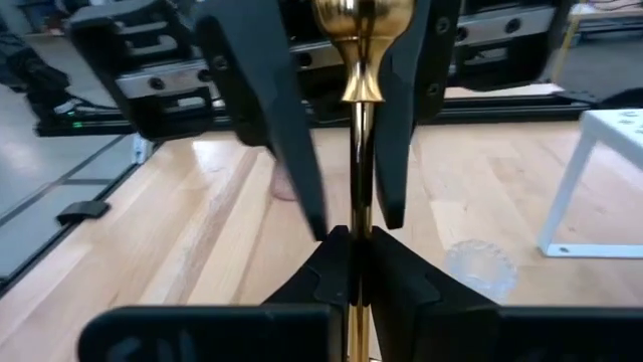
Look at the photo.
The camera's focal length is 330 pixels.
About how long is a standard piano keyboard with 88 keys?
A standard 88-key piano keyboard is about 1.2 metres long.
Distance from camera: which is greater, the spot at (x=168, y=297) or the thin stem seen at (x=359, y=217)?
the spot at (x=168, y=297)
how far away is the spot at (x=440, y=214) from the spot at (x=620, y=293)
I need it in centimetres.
about 15.7 centimeters
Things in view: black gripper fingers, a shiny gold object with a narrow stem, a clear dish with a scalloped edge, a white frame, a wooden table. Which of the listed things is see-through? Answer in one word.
Dish
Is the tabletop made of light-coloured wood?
Yes, the tabletop is pale wood.
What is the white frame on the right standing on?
The white frame is standing on the wooden table.
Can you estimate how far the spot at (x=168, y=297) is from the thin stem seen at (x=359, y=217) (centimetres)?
about 26.8 centimeters
